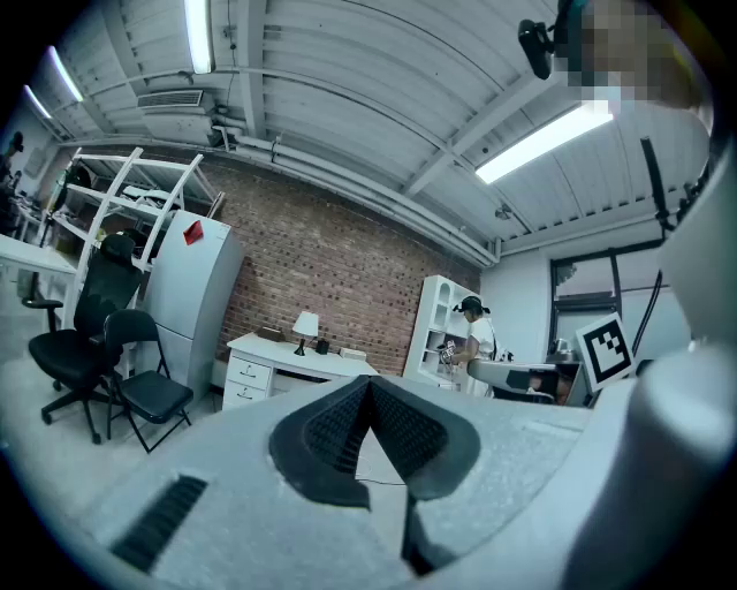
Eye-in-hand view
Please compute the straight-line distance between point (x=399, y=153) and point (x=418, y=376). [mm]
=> 2522 mm.
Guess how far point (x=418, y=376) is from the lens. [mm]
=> 1819 mm.
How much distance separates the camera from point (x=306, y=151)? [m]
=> 1.701 m.
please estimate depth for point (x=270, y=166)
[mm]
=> 1694 mm.
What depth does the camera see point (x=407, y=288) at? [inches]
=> 89.1 in.
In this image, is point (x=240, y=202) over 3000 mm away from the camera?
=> No.
